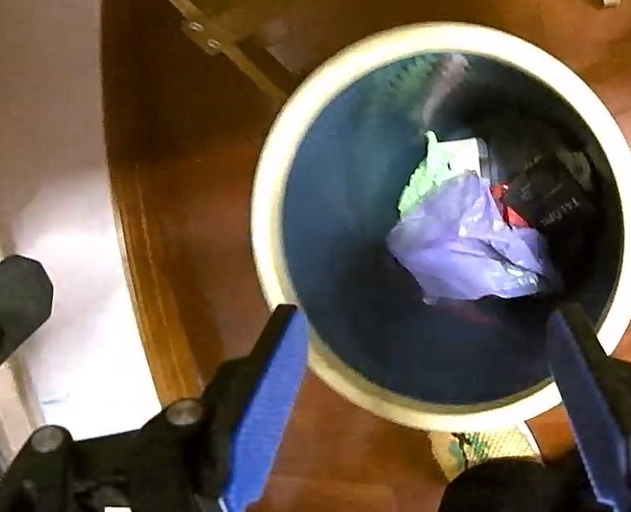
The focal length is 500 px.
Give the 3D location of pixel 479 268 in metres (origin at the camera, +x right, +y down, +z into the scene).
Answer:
(0.136, 0.012, 0.400)

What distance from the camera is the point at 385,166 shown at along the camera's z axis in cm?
44.1

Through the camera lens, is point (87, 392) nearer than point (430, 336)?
No

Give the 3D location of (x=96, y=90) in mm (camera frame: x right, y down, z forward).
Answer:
(-347, -233, 683)

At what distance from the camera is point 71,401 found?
603mm

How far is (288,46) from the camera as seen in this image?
59.3 centimetres

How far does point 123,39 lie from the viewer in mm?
715

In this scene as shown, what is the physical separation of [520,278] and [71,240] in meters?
0.572

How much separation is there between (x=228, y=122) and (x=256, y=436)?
2.045ft

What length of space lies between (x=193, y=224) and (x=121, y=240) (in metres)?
0.116

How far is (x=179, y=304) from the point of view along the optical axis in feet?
2.507

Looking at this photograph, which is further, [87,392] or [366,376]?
[87,392]

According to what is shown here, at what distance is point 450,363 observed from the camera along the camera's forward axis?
1.163 ft

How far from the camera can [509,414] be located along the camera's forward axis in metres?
0.268

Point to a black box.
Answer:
(556, 194)

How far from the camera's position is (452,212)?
41.1cm

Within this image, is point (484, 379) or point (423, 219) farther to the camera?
point (423, 219)

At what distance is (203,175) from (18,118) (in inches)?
11.26

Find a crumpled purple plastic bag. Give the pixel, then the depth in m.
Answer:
(467, 251), 0.400 m
